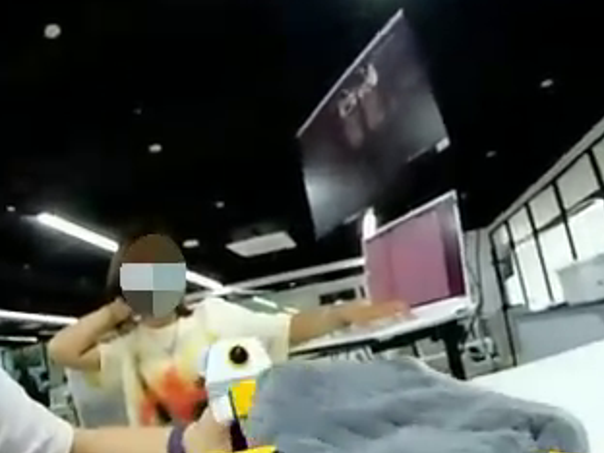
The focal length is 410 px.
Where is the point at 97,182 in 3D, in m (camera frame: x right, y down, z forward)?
(-2.035, -0.465, 3.669)

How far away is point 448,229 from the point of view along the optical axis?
0.833m

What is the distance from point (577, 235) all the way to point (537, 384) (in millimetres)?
5067

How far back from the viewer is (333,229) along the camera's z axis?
3.706 ft

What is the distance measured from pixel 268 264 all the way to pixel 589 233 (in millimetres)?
4434

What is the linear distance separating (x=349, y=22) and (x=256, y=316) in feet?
6.700

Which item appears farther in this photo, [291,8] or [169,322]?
[291,8]

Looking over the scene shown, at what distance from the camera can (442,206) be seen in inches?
33.70

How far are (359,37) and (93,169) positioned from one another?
2561mm

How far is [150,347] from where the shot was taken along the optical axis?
105.8 centimetres

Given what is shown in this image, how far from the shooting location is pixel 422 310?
831mm

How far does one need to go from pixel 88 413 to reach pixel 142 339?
301 millimetres

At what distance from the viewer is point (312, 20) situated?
2340 millimetres

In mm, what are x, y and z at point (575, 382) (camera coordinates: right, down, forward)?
(337, 195, 402)

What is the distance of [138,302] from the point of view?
103.8 cm

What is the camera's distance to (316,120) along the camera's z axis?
117.6 cm

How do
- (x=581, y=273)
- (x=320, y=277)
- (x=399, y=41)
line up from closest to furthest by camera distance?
1. (x=399, y=41)
2. (x=581, y=273)
3. (x=320, y=277)

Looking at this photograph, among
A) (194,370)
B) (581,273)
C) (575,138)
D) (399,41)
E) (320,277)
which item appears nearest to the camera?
(399,41)

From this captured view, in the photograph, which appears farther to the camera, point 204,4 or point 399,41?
point 204,4

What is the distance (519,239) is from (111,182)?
5444mm

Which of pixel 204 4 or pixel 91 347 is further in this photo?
pixel 204 4

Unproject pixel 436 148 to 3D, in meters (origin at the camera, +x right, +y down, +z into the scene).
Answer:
(0.247, -0.152, 0.733)

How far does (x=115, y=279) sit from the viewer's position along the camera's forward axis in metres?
1.064
